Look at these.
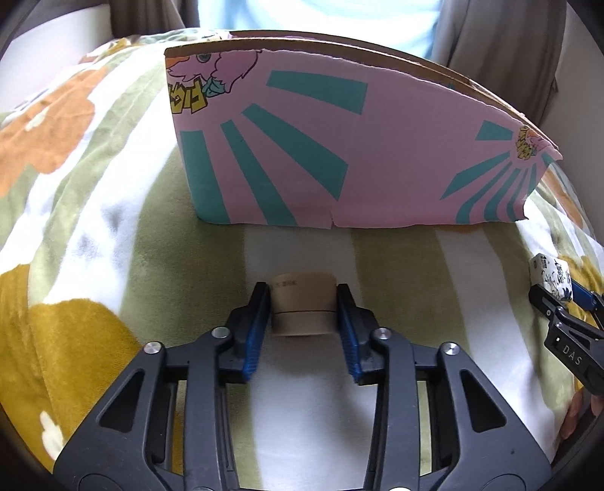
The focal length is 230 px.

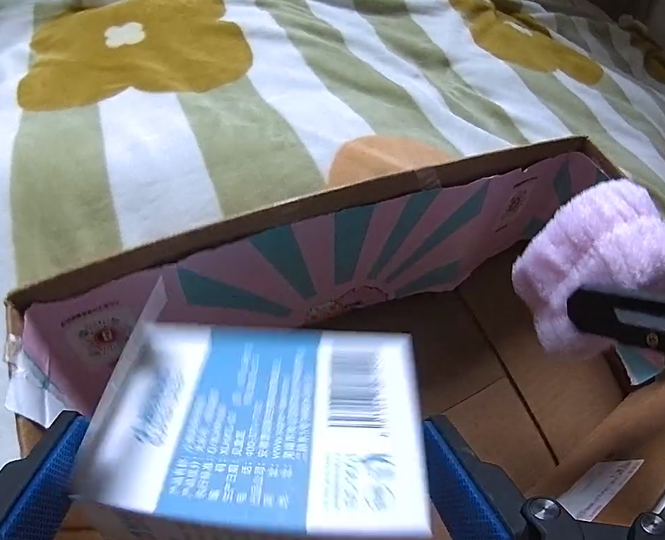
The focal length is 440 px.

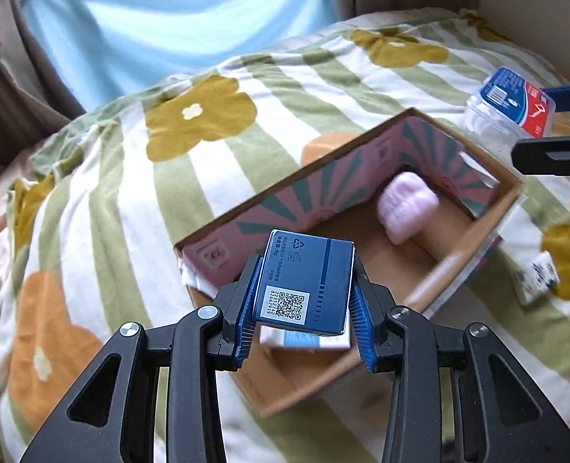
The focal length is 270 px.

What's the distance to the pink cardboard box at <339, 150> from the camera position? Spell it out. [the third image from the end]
one hundred three millimetres
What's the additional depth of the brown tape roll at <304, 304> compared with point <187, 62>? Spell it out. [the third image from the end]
thirty-four millimetres
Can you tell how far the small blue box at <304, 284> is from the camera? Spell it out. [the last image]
ninety-five millimetres
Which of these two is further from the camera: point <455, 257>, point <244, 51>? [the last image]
point <244, 51>
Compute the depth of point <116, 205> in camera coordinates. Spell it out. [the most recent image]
three hundred sixty-three millimetres
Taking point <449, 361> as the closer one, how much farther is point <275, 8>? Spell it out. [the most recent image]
six hundred seventy-four millimetres
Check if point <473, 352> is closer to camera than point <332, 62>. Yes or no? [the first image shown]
no
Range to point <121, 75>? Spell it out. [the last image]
seven hundred nine millimetres
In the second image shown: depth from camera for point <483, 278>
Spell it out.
two hundred seventy-four millimetres
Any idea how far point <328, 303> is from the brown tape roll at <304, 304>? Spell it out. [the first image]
eleven millimetres
